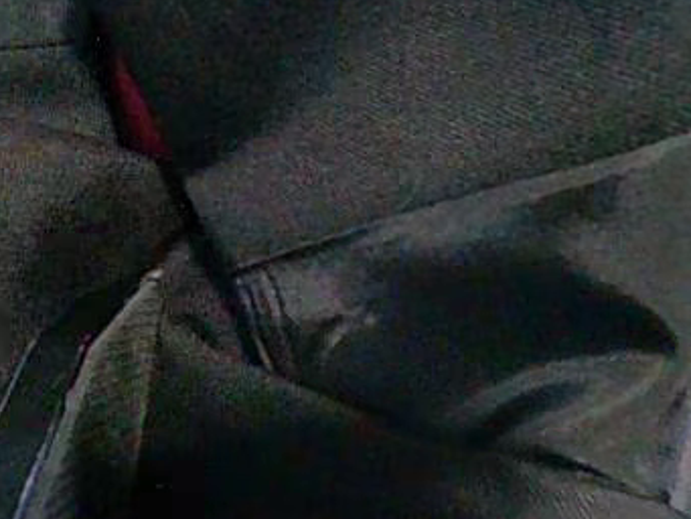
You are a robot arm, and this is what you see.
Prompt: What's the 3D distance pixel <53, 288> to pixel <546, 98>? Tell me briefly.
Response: About 62 mm, straight-line.

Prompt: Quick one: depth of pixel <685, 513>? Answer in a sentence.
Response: The depth is 79 mm.

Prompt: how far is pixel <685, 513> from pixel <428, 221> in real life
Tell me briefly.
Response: About 36 mm, straight-line.

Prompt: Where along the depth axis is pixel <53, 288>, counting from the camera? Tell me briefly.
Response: 98 mm or so.

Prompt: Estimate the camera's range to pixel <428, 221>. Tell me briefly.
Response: Looks like 79 mm.

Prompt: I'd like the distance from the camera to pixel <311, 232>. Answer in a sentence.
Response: Its depth is about 86 mm.

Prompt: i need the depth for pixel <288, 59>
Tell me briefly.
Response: Roughly 79 mm.

